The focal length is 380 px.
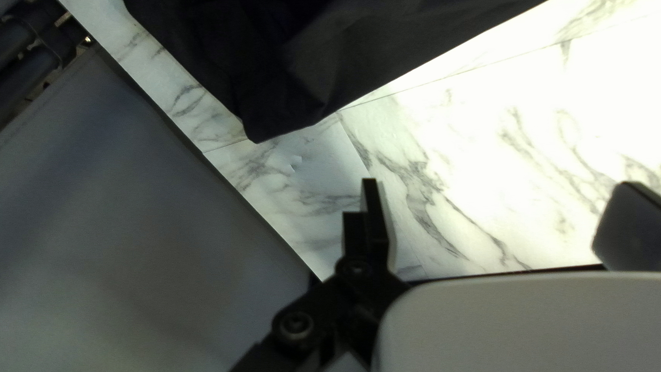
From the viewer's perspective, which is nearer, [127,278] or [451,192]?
[127,278]

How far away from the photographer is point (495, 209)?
408mm

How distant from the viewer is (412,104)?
324 mm

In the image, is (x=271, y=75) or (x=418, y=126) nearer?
(x=271, y=75)

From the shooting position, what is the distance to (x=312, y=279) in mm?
615

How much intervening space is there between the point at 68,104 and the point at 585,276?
36.9 centimetres

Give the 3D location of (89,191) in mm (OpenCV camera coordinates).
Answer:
(-200, 5, 319)

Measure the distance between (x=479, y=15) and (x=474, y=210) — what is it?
21.7 centimetres

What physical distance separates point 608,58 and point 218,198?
1.275 feet

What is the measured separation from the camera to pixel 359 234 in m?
0.122

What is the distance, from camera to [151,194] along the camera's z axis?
1.224ft

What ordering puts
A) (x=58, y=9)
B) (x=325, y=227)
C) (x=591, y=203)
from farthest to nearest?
(x=325, y=227) > (x=591, y=203) > (x=58, y=9)

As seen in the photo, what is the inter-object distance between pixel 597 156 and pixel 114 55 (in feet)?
1.388

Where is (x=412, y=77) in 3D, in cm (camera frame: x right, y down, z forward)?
(6.5, -8.5, 30.5)

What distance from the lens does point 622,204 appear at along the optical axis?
135 mm

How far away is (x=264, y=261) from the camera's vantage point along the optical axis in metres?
0.517

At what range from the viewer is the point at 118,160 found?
34.7 cm

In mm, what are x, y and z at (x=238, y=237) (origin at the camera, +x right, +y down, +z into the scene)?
(-114, 64, 477)

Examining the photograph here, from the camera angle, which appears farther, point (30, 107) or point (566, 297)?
point (30, 107)

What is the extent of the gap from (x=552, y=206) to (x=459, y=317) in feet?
1.247

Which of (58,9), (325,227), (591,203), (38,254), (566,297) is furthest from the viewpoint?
(325,227)

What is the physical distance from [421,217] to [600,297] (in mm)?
367

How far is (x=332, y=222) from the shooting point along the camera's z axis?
465 mm
